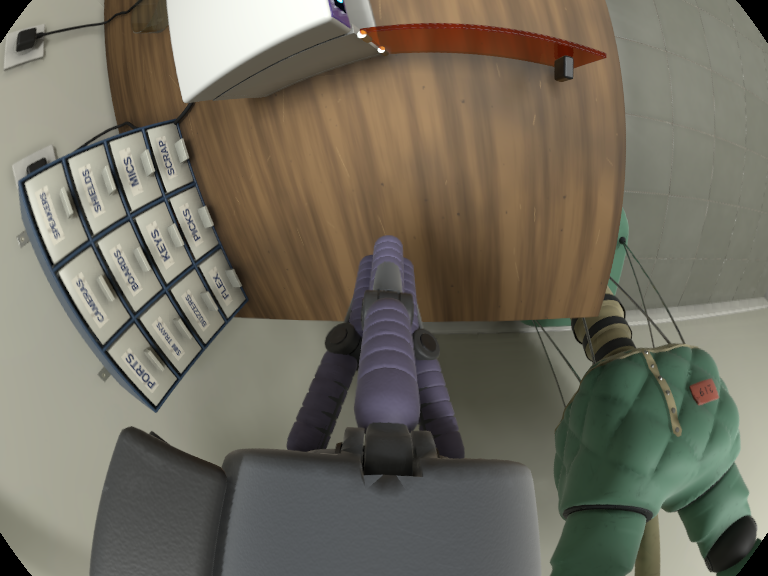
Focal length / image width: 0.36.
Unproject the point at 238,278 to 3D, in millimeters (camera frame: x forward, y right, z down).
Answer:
(364, -214, -14)

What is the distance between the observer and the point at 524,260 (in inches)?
10.23

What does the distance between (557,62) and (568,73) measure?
0.060 feet

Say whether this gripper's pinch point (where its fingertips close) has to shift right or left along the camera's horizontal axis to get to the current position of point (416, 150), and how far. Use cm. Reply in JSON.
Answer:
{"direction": "right", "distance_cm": 2.8}

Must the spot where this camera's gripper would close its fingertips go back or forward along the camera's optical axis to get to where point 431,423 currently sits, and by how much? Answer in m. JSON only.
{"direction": "back", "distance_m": 0.046}

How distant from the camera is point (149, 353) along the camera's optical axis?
219mm

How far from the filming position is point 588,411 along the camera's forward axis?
0.336 metres

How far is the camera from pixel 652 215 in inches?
28.30

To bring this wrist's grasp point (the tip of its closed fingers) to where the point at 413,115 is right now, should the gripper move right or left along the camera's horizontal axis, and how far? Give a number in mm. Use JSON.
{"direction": "right", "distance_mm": 25}

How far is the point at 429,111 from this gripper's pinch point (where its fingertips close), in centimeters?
16.7

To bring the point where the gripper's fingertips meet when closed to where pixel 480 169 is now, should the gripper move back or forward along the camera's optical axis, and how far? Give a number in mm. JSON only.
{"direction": "forward", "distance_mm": 91}

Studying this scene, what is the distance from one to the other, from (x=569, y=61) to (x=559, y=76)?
0.052 feet

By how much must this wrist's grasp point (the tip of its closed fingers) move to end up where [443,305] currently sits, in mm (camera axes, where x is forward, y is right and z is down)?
(188, 69, 29)

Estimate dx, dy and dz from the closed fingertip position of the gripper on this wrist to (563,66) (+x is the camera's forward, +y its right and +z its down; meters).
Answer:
(-0.017, 0.120, -0.142)

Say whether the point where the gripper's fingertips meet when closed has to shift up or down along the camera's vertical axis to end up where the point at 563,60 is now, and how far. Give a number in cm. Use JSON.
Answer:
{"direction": "up", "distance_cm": 14.6}

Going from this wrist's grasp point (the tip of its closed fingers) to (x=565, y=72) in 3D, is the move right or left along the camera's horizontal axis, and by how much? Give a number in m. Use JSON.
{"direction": "right", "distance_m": 0.121}

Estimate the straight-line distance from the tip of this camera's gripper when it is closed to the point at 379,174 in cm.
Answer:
15.5

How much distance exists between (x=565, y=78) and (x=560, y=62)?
0.045ft

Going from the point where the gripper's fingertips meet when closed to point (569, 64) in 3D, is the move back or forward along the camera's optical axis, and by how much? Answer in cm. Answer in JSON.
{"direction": "back", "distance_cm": 2.1}

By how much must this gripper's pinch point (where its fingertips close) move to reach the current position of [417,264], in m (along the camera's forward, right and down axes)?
(0.165, 0.035, -0.018)
